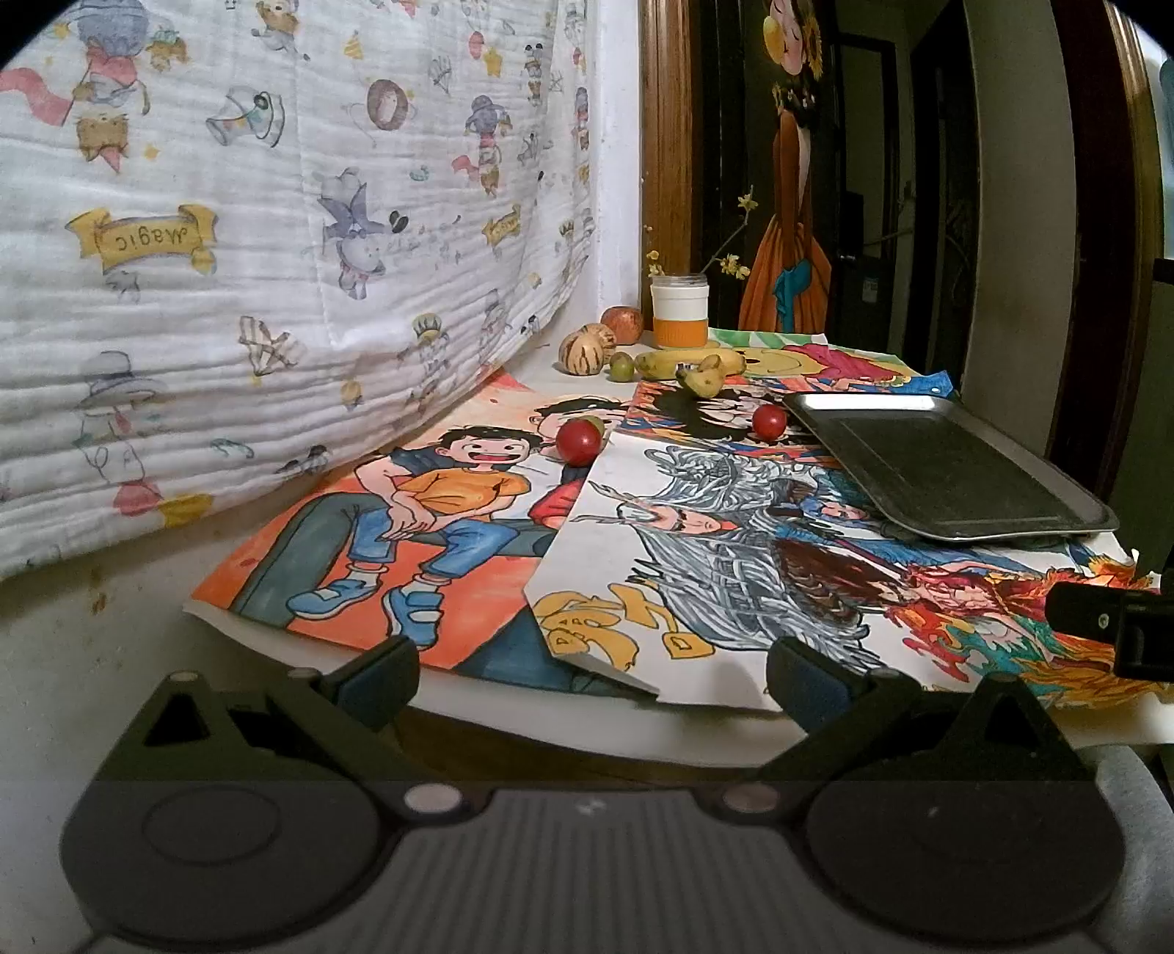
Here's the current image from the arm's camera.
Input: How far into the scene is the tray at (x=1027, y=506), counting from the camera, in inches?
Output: The camera is 11.9 in from the tray at (x=1027, y=506).
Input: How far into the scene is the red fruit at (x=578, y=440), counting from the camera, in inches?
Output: The camera is 13.9 in from the red fruit at (x=578, y=440).
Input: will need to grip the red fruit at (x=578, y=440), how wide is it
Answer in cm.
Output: About 3.1 cm across.
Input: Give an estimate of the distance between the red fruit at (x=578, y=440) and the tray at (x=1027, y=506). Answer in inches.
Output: That's roughly 13.0 in.
